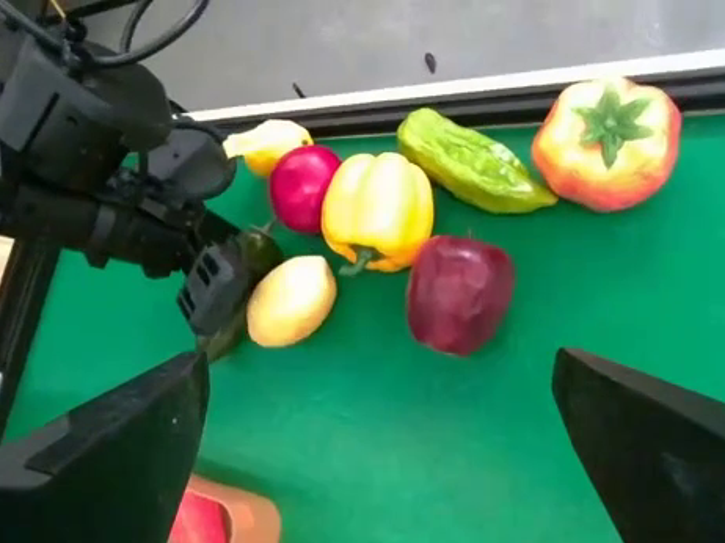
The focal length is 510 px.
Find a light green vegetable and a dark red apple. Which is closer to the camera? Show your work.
Light green vegetable: pixel (474, 160), depth: about 34.8 cm
Dark red apple: pixel (462, 294), depth: about 31.0 cm
Compare the depths: 31.0 < 34.8
Answer: dark red apple
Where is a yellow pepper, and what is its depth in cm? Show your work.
Position in the image: (377, 207)
Endpoints: (378, 154), (378, 270)
Size in the image = 270 - 154 = 116 px
Actual size: about 8.4 cm
Depth = focal length * actual size / size in the image = 510 * 8.4 / 116 = 36.9 cm
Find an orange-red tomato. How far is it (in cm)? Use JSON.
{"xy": [609, 145], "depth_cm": 29.1}
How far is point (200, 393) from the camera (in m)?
0.101
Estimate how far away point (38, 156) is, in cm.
27.1
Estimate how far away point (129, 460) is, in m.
0.074
